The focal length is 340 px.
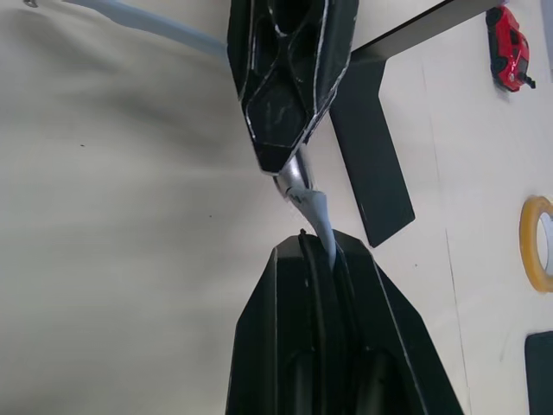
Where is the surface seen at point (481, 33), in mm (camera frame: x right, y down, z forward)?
(224, -187, 364)

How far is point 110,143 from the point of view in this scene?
0.13 meters

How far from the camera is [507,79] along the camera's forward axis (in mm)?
362

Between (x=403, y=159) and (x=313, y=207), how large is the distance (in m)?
0.19

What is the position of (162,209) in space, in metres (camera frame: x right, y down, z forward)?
(-0.046, 0.002, 0.135)

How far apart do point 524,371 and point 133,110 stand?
1.386ft

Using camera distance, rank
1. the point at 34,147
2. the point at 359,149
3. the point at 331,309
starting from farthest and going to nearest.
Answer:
the point at 359,149 → the point at 34,147 → the point at 331,309

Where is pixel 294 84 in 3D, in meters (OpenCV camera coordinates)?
(0.004, -0.027, 0.075)

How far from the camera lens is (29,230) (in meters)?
0.11

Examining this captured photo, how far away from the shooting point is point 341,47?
0.248 ft

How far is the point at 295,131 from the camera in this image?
0.249ft

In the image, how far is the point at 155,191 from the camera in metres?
0.13

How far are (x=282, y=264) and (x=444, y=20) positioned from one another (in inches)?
5.60

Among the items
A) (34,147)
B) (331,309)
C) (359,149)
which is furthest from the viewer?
(359,149)

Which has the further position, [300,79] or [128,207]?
[128,207]

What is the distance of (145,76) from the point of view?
0.14 m

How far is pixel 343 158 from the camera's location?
208 millimetres

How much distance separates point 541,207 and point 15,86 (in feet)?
1.57

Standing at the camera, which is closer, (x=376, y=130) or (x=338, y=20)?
(x=338, y=20)

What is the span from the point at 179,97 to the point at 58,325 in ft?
0.32

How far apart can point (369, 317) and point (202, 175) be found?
0.338 ft

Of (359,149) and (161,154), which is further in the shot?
(359,149)

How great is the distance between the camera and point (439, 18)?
0.14 metres
